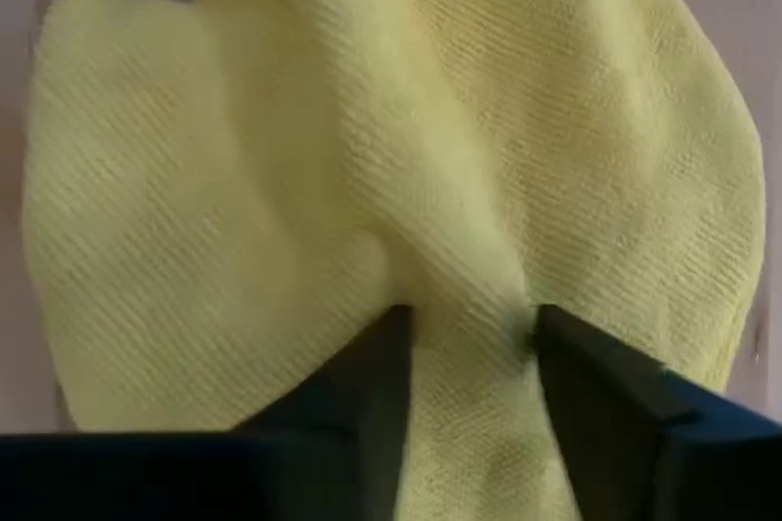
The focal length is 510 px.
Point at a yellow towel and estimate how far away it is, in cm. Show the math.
Pixel: (440, 134)
Opposite edges: (27, 238), (762, 238)
Size in pixels = 762 - 27 = 735 px
True size ≈ 16.2 cm
Distance from the camera = focal length × true size / size in pixels = 510 × 16.2 / 735 = 11.2 cm
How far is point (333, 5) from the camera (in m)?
0.103
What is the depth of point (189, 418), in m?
0.103
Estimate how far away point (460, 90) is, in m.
0.117
